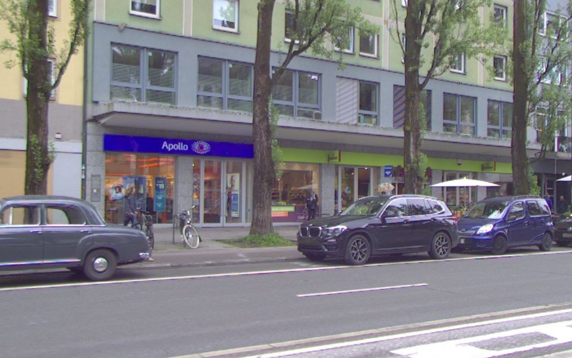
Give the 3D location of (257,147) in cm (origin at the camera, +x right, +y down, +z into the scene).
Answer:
(-95, -100, 1804)

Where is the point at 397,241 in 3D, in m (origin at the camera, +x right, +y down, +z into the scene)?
(2.81, 1.52, 13.98)

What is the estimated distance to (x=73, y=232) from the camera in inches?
388

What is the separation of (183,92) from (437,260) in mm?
13446

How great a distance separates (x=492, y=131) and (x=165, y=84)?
21.3 meters

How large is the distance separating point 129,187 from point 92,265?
8.59 m

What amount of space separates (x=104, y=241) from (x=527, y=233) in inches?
517

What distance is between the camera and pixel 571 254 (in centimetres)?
1471

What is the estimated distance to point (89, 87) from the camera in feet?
68.3

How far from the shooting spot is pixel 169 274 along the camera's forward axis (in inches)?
410

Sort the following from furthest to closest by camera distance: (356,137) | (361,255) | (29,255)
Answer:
(356,137) > (361,255) > (29,255)

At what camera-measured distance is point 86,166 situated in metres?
20.6

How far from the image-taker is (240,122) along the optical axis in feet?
74.0

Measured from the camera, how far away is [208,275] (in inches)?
415

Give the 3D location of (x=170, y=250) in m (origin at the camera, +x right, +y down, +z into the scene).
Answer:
(-3.05, 1.82, 14.32)

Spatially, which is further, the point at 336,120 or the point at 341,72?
the point at 341,72

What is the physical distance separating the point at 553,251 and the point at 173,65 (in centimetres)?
1547

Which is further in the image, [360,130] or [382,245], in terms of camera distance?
[360,130]

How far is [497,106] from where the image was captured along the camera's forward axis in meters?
33.4

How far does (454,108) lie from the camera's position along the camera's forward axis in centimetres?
3150

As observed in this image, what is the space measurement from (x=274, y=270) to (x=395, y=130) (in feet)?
54.7

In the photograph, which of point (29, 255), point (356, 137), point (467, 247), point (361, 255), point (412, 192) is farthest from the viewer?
point (356, 137)

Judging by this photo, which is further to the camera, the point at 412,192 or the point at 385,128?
the point at 385,128
